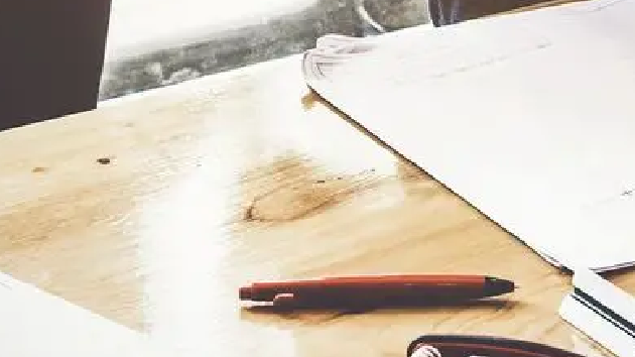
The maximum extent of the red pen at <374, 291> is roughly 14.3 cm.
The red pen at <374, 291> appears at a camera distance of 117.7 cm.
